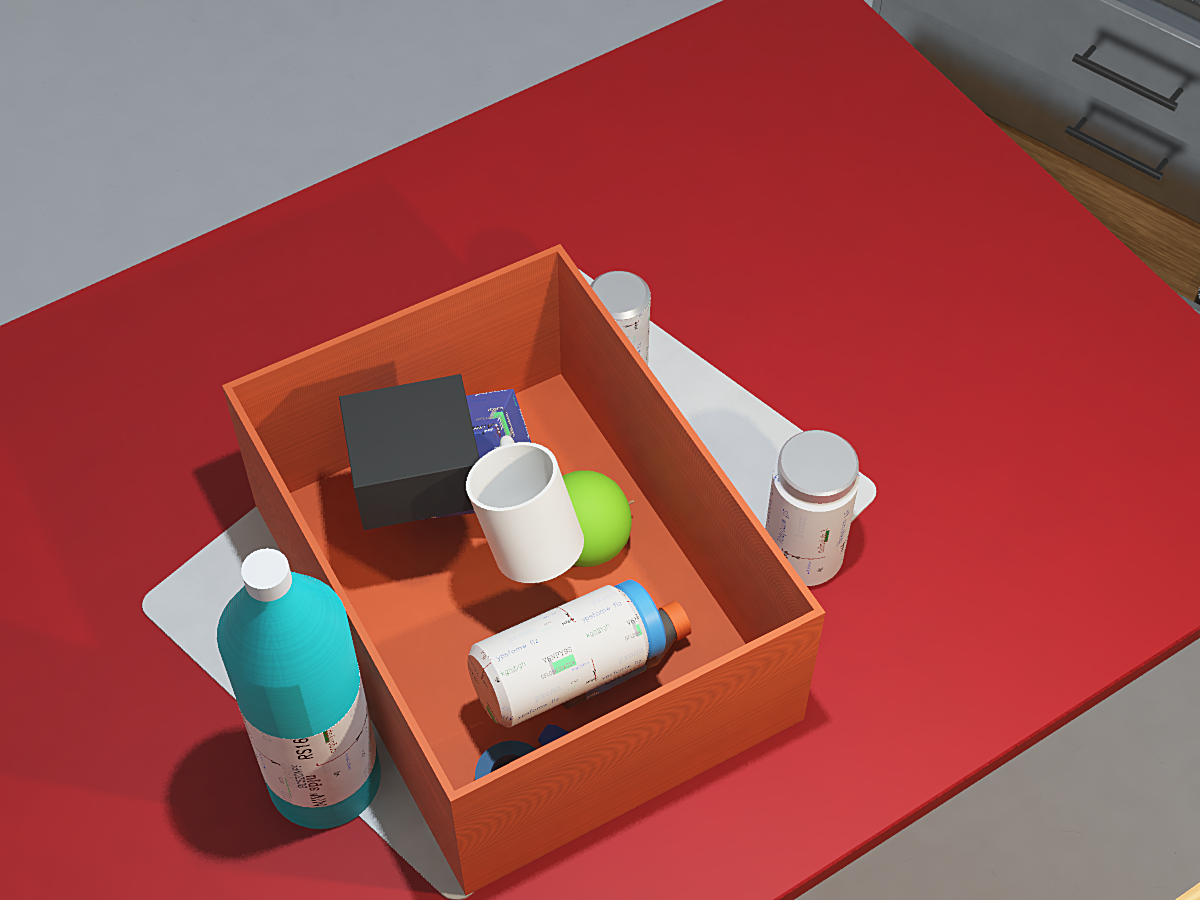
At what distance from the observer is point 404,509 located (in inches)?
55.65

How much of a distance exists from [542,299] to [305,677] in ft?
1.512

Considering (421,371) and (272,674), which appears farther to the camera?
(421,371)

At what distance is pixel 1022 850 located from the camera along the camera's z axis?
229.7 cm

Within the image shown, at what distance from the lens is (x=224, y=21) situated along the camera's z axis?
315.9 cm

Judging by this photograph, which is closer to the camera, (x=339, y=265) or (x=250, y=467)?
(x=250, y=467)

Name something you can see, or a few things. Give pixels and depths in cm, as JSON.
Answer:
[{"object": "jar", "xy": [565, 652], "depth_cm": 135.7}]

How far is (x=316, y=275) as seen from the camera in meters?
1.724

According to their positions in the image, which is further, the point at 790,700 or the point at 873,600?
the point at 873,600

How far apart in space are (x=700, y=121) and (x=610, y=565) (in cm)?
53.0

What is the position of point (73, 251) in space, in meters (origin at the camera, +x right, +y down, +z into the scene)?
(-0.820, -0.309, 2.861)

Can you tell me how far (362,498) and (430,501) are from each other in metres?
0.054

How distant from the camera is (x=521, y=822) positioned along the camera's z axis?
1.323m

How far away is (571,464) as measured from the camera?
1.594m

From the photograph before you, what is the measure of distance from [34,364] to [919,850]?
4.106 feet

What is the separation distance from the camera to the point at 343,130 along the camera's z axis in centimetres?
301.0

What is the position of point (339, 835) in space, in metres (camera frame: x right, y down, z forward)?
(-0.199, 0.295, 1.405)

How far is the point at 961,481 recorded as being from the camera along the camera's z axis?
1591mm
